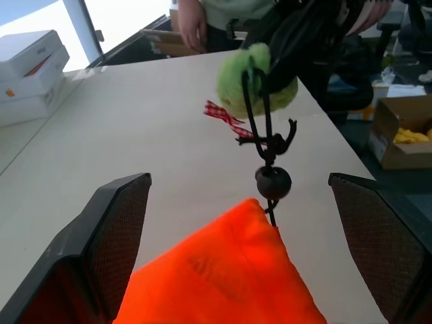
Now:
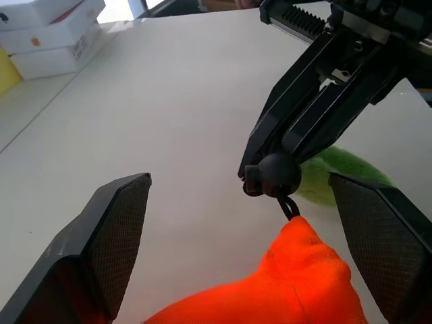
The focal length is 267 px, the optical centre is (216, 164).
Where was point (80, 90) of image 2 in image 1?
[55, 132]
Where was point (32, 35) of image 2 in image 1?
[7, 87]
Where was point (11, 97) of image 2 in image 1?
out of view
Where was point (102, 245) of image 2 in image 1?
on the gripper
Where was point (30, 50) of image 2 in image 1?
[4, 101]
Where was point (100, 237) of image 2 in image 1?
on the gripper
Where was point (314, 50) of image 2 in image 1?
moved
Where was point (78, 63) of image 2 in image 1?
[49, 109]
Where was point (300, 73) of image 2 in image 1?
moved
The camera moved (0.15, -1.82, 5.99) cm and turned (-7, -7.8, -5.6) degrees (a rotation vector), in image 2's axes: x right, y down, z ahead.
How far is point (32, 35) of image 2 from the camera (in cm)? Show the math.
In image 1: (7, 87)
Lens distortion: too large to triangulate
Depth by eye ≈ 34.1 cm
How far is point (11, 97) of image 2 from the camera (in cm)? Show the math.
In image 1: out of view, so can't triangulate
Depth by eye ≈ 34.3 cm
